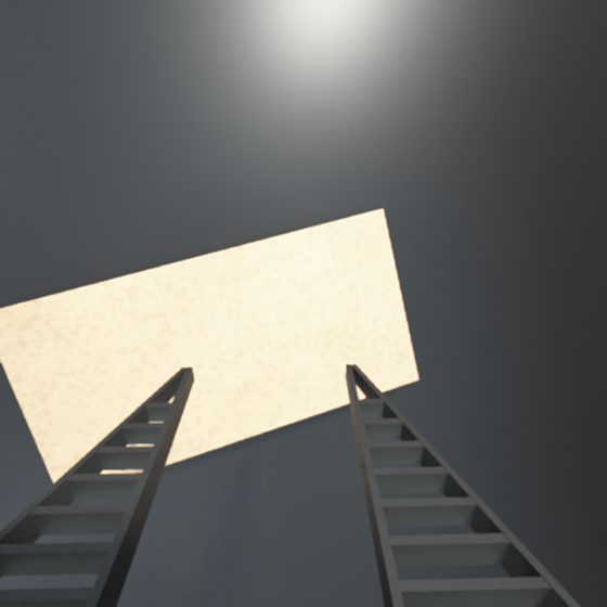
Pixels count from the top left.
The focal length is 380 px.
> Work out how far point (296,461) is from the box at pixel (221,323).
109 millimetres
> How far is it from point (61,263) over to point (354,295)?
158 millimetres
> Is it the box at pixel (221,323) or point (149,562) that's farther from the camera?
point (149,562)
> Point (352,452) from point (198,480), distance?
99 millimetres
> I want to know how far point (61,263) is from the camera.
201 millimetres
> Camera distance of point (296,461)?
243 millimetres
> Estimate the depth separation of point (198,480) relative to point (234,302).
36 millimetres
